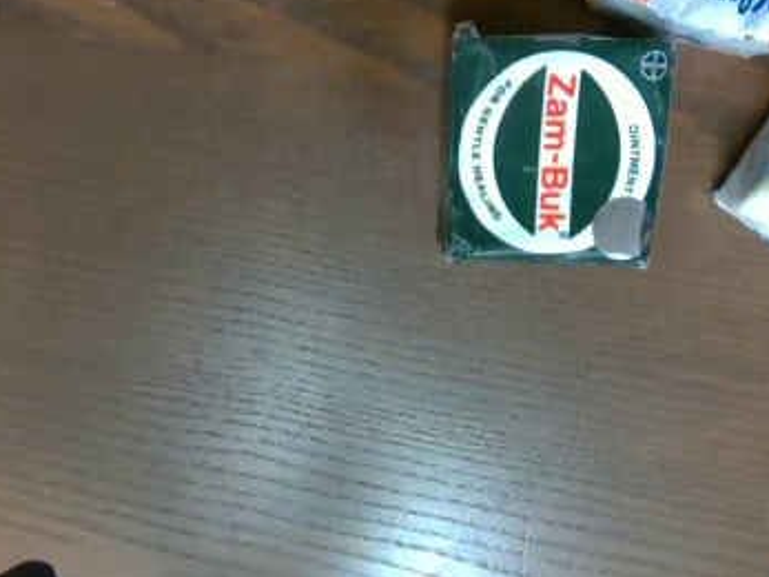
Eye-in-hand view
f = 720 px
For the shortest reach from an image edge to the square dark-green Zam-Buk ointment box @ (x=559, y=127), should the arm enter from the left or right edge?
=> right
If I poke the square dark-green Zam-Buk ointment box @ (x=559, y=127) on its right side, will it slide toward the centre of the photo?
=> yes
